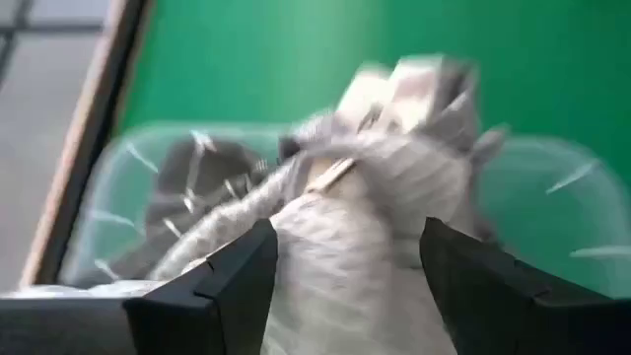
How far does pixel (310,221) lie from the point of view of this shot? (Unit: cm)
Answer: About 11.2cm from the camera.
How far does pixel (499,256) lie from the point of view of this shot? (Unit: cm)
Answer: About 7.6cm from the camera.
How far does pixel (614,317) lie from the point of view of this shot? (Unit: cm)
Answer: About 4.3cm from the camera.
